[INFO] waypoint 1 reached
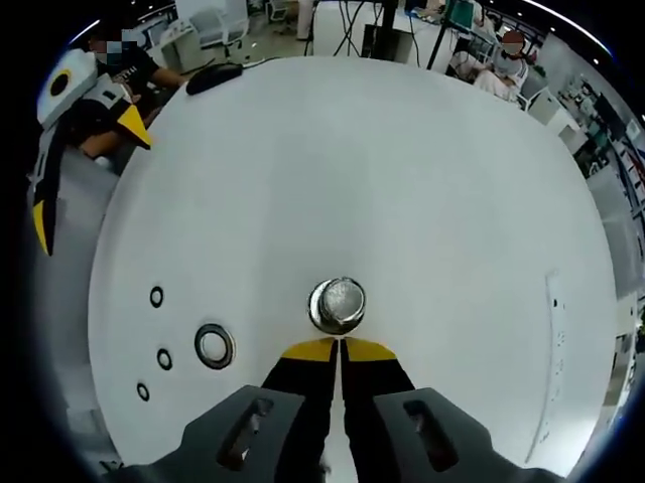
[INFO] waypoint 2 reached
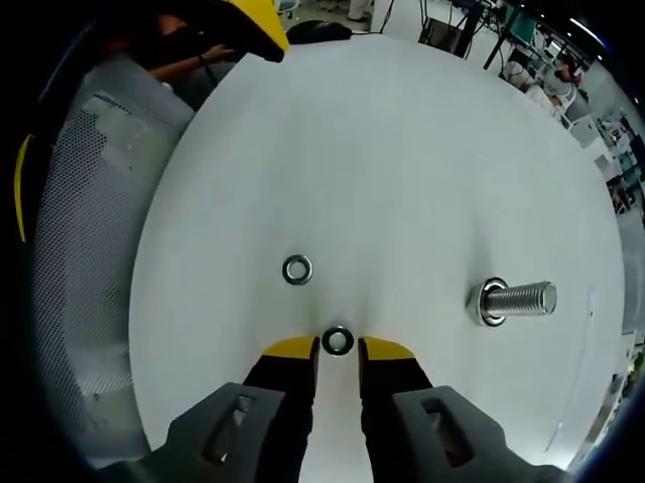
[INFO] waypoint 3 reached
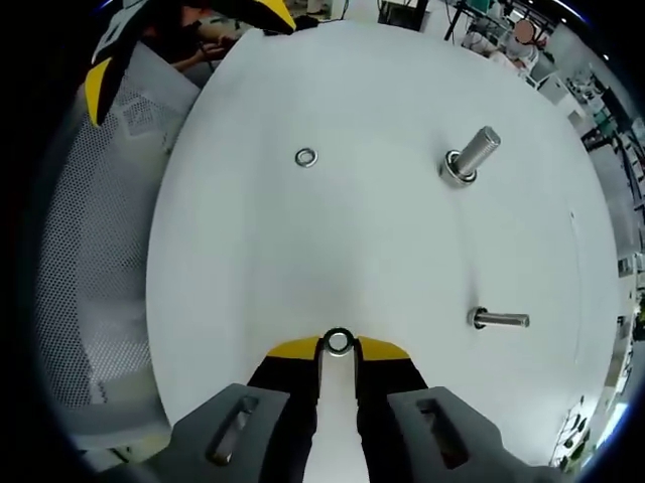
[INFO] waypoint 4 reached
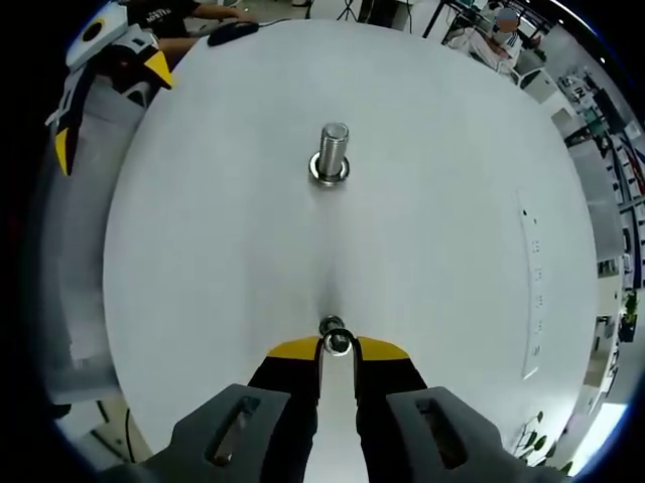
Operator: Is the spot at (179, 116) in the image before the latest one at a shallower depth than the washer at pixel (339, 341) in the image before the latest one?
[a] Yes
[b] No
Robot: b
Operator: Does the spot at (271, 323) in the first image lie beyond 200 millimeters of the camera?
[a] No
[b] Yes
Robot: a
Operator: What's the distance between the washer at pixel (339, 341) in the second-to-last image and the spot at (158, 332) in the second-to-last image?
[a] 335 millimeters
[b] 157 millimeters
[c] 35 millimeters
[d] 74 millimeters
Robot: b
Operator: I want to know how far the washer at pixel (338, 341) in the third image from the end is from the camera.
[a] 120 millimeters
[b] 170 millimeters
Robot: a
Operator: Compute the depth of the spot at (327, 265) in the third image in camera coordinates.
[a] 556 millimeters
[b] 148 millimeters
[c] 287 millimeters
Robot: b
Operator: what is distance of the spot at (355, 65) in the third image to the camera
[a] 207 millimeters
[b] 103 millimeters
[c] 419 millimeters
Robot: a
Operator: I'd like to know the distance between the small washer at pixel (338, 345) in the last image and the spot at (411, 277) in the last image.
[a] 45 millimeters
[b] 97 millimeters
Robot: b
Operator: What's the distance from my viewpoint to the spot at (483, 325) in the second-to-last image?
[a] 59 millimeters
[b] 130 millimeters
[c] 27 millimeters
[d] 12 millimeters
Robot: b
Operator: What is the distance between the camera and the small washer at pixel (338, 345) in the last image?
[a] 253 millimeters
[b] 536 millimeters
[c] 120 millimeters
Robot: c
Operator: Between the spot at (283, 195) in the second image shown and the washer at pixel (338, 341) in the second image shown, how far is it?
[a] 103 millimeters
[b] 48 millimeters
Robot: a
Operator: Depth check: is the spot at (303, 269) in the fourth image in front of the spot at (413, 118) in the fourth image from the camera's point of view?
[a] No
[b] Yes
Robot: b
